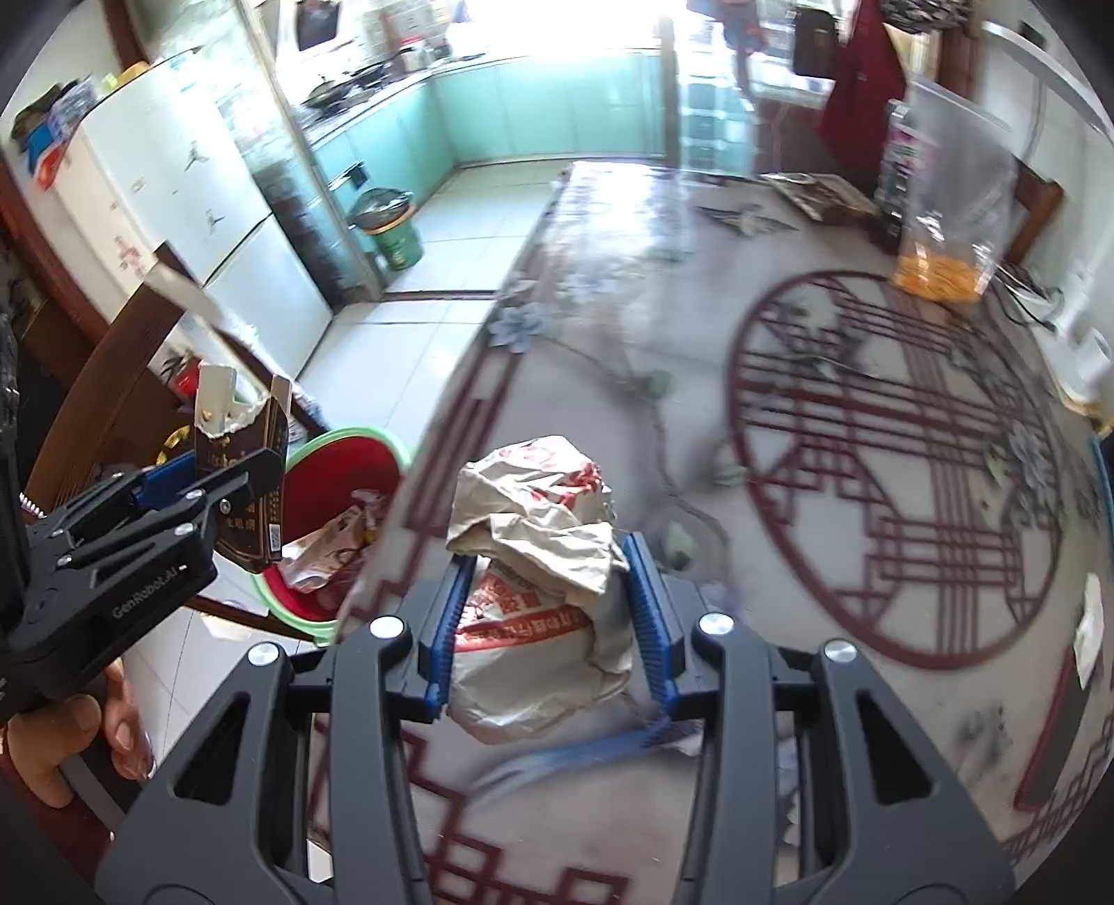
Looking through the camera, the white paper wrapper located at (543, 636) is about 85mm away.
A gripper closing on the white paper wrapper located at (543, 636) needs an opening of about 35mm.
